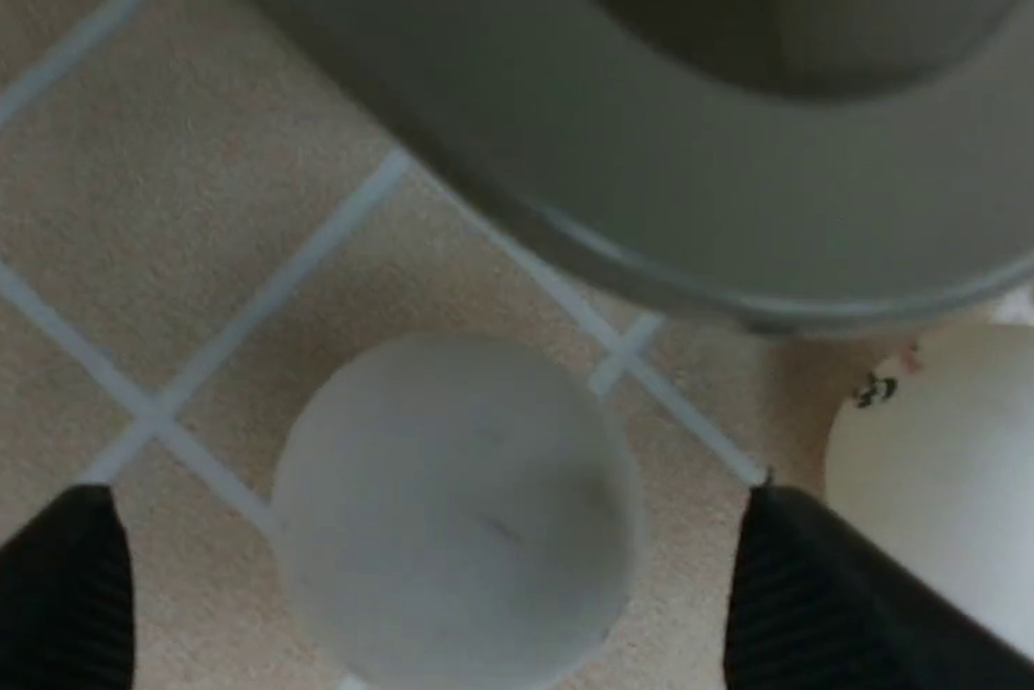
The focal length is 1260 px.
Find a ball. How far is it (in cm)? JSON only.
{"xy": [454, 493], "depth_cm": 12.5}
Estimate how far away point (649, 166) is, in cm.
7.8
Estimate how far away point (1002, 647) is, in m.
0.087
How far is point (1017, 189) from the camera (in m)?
0.084
